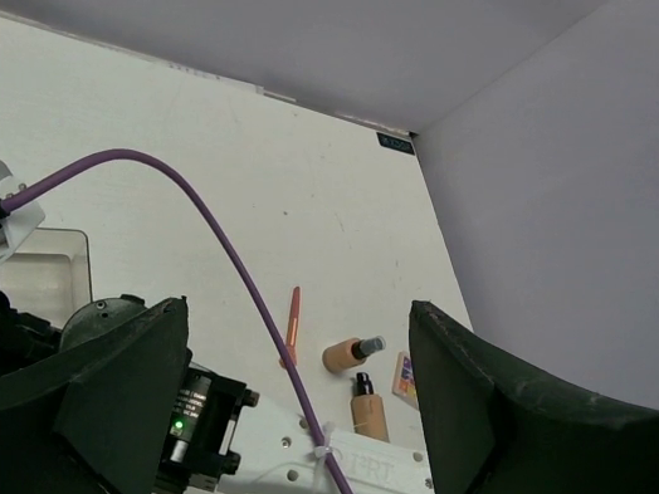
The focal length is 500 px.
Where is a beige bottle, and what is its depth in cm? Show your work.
Location: (366, 405)
Edges: (351, 410), (382, 405)
Apparent size = sqrt((382 - 351)^2 + (410 - 405)^2) = 31 px
Physical size ≈ 4.2 cm
Distance = focal length * physical size / apparent size = 500 * 4.2 / 31 = 67.7 cm
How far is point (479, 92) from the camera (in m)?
1.00
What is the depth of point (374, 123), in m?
1.01
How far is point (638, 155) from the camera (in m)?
0.78
